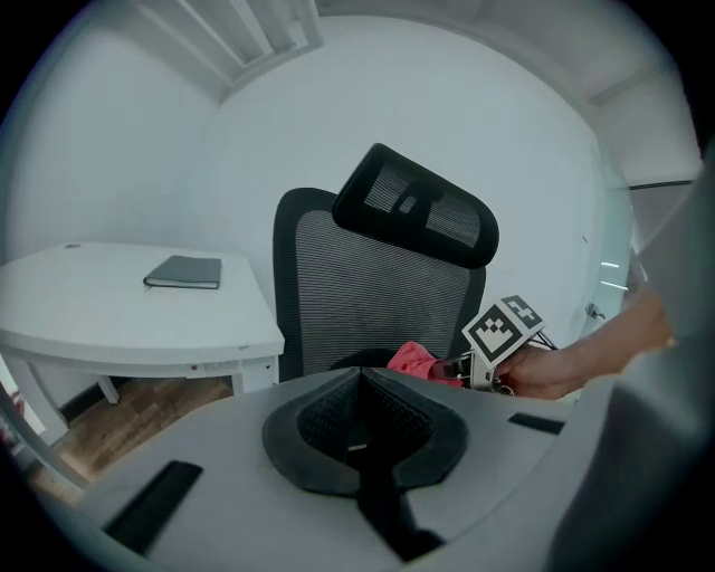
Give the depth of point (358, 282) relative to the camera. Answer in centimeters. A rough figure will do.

31

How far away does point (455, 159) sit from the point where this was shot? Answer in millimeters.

534

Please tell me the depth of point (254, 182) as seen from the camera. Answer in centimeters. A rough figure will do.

60

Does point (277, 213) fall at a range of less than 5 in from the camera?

Nope.

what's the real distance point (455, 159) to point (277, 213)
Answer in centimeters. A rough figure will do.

71

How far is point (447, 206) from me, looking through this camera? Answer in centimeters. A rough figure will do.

31

